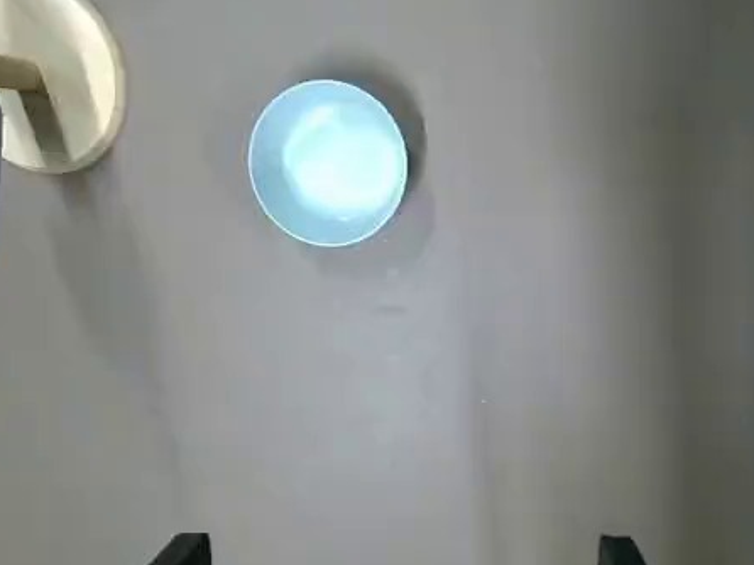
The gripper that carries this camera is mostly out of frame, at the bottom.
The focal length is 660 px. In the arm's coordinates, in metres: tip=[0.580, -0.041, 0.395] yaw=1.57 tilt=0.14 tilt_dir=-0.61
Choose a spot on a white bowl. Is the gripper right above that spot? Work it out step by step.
White bowl: pixel (328, 159)
Going straight down, the gripper lands at: (480, 279)
Offset right in the picture ≈ -0.121 m
Offset up in the picture ≈ 0.095 m
Picture right, in the arm's axes = (cos(yaw), sin(yaw)) = (cos(1.57), sin(1.57)) = (0.001, 1.000)
Picture up, in the arm's axes = (-sin(yaw), cos(yaw)) = (-1.000, 0.001)
Move = offset right * picture right + offset up * picture up = -0.121 * (0.001, 1.000) + 0.095 * (-1.000, 0.001) = (-0.095, -0.121) m
Goal = tip + move = (0.580, -0.041) + (-0.095, -0.121) = (0.485, -0.162) m
Distance to move = sqrt((-0.095)^2 + (-0.121)^2) = 0.154 m
Lined up (within 0.02 m)? 0.154 >= 0.02, so no
